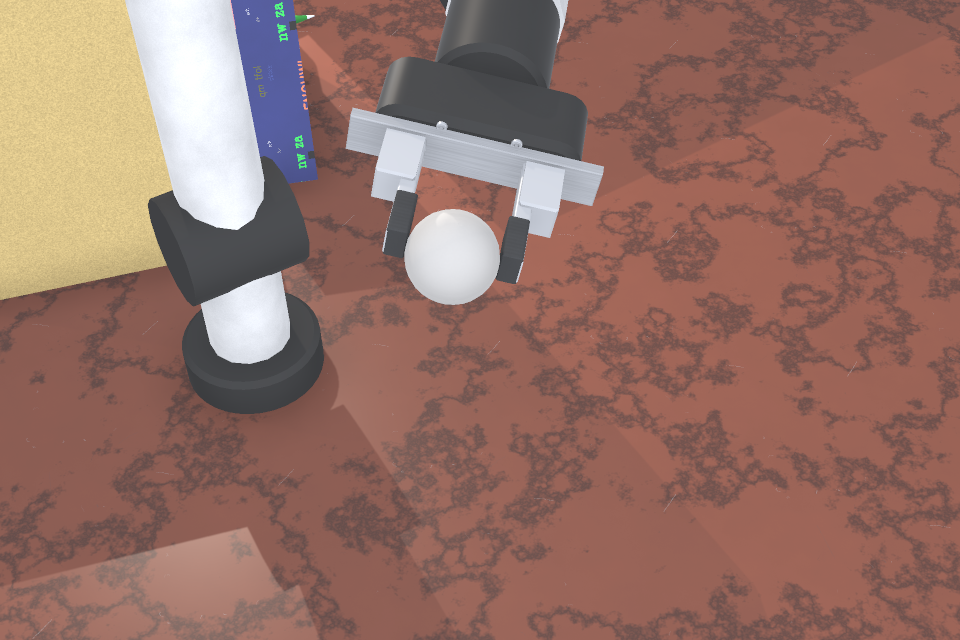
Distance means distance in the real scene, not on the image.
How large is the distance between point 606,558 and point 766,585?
10.5 cm

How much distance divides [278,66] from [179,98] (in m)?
0.275

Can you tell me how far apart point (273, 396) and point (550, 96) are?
1.438ft

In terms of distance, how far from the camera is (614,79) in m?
1.284

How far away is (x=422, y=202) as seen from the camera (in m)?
1.173

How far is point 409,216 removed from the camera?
1.914 ft

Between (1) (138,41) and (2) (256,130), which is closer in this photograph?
(1) (138,41)

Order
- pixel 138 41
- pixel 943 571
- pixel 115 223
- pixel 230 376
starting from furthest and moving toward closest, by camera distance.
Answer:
pixel 115 223
pixel 230 376
pixel 943 571
pixel 138 41

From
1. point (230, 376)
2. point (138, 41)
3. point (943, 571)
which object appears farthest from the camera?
point (230, 376)

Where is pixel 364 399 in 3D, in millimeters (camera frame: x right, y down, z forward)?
(-84, 58, 1026)

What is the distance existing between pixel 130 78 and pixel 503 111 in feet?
1.507

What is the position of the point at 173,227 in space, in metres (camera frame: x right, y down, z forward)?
(-0.198, -0.060, 0.904)

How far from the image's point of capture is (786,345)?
105.3cm

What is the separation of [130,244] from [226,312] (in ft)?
0.576

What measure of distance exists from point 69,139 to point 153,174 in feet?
0.229

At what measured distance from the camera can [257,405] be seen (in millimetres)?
1008

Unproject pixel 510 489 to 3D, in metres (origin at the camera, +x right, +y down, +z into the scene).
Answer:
(0.021, 0.117, 0.967)

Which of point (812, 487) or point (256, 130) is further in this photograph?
point (256, 130)

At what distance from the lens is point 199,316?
1.039m

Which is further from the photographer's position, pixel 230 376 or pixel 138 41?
pixel 230 376

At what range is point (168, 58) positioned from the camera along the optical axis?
0.821 metres

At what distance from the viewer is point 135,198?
42.22 inches

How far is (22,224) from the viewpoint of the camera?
1060 millimetres
